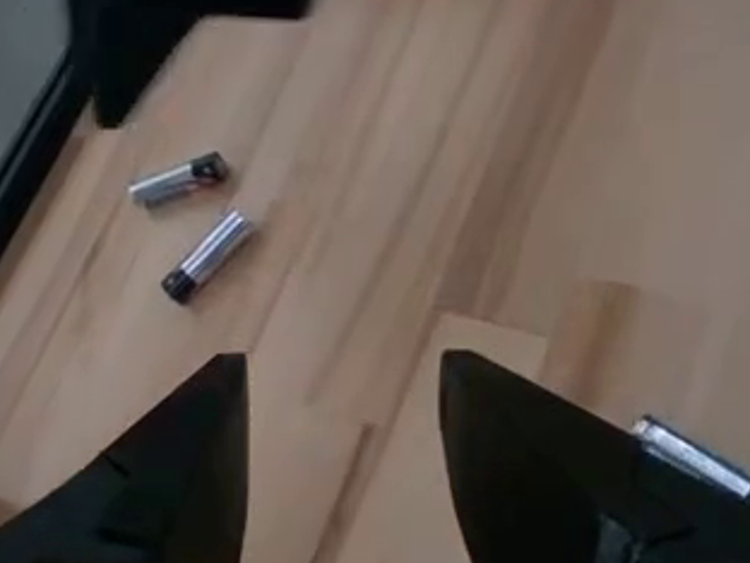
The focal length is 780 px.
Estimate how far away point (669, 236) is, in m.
0.27
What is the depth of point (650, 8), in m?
0.31
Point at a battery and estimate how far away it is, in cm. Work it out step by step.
Pixel: (200, 263)
Endpoints: (170, 295), (244, 220)
Size in the image = √((244 - 170)² + (295 - 220)²) = 105 px
Physical size ≈ 4.7 cm
Depth = focal length × physical size / size in the image = 780 × 4.7 / 105 = 34.9 cm
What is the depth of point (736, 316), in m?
0.25
